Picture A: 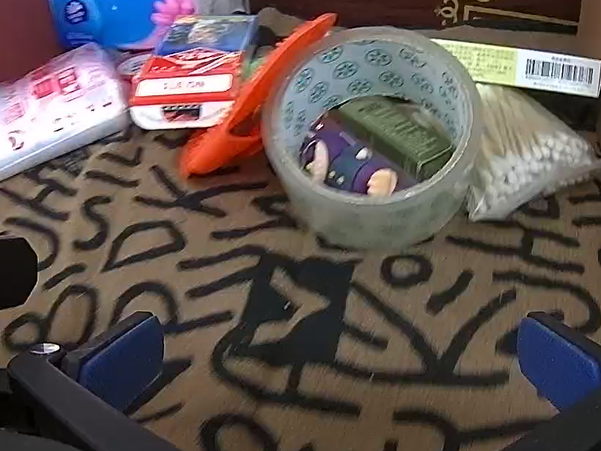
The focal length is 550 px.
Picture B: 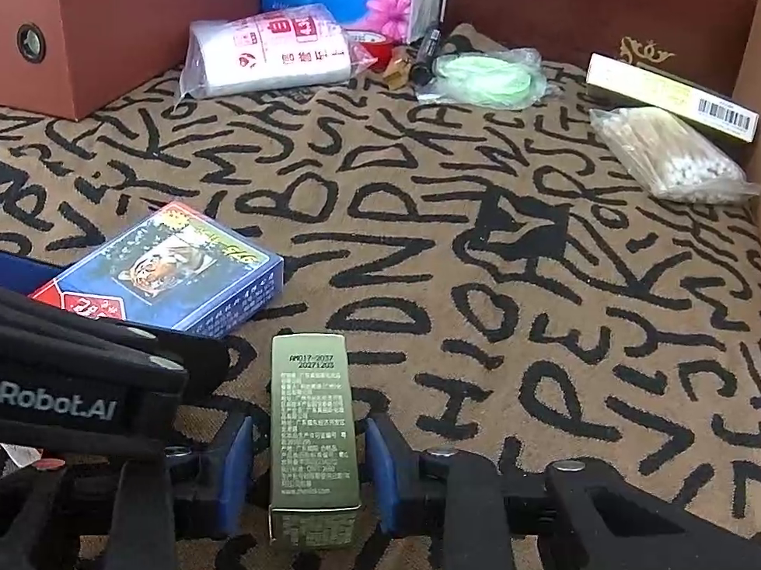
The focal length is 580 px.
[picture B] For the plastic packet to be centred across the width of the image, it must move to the left.
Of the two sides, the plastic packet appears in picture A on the left.
